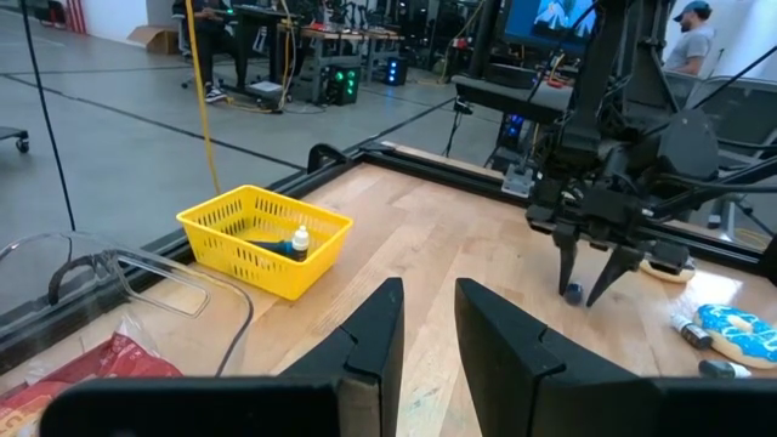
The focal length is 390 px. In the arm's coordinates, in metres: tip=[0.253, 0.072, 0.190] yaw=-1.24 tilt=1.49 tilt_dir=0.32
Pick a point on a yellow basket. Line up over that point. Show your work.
Yellow basket: pixel (231, 217)
Where the gripper would land: below the picture
Offset right in the picture ≈ -0.180 m
Offset up in the picture ≈ 0.332 m
Picture right, in the arm's axes = (cos(yaw), sin(yaw)) = (cos(-1.24), sin(-1.24)) = (0.325, -0.946)
Picture up, in the arm's axes = (-sin(yaw), cos(yaw)) = (0.946, 0.325)
Move = offset right · picture right + offset up · picture up = -0.180 · (0.325, -0.946) + 0.332 · (0.946, 0.325) = (0.256, 0.278) m
Goal = tip + move = (0.253, 0.072) + (0.256, 0.278) = (0.509, 0.350) m
Length of the move = √(0.256² + 0.278²) = 0.378 m
Already lined up (within 0.02 m)? 0.378 ≥ 0.02, so no
